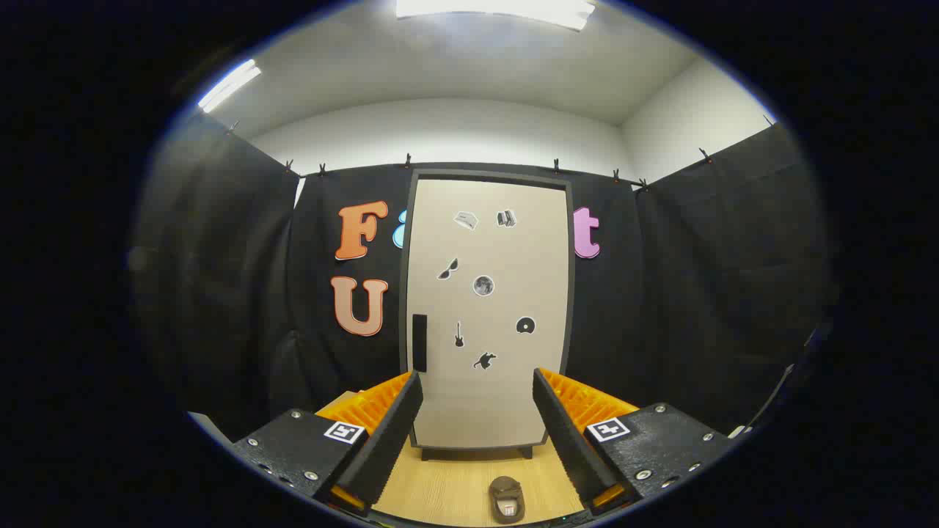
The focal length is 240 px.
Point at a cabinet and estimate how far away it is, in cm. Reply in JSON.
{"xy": [488, 315], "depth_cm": 50.3}
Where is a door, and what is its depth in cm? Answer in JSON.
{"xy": [490, 396], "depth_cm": 50.2}
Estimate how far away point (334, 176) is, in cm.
108.6
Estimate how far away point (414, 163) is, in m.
1.082
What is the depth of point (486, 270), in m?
0.507
